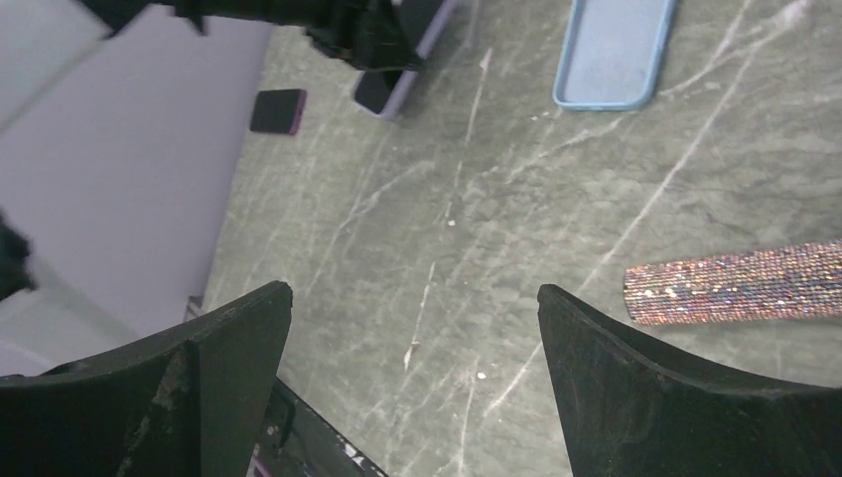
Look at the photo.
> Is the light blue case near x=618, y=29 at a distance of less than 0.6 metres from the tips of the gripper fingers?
yes
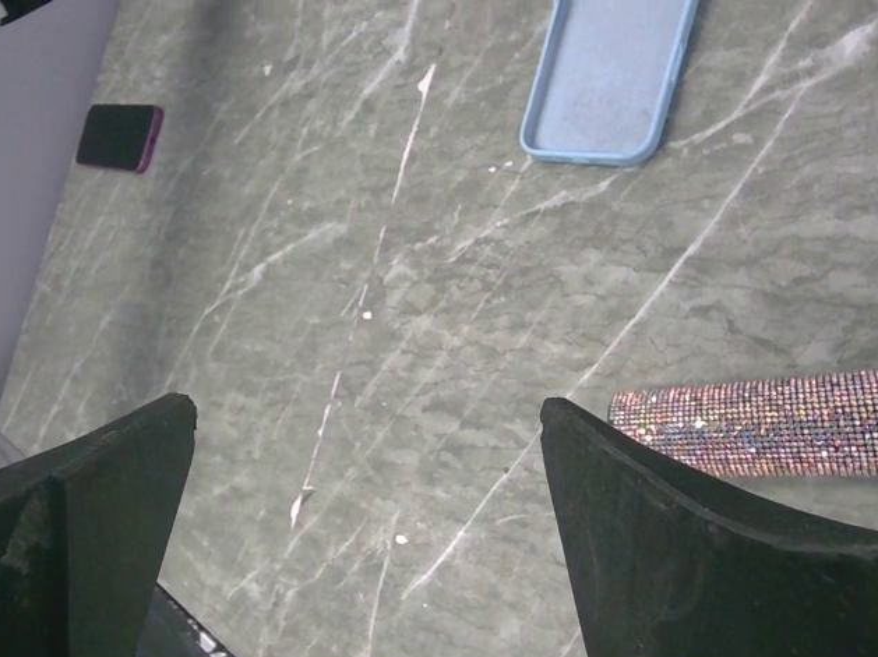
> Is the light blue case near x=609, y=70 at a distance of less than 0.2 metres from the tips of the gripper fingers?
no
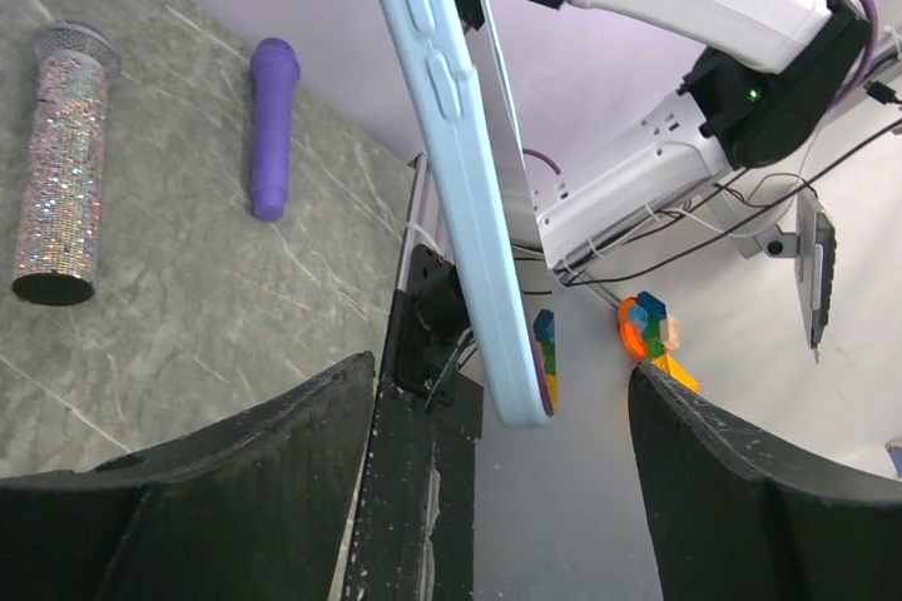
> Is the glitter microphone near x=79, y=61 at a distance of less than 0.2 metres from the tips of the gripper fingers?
no
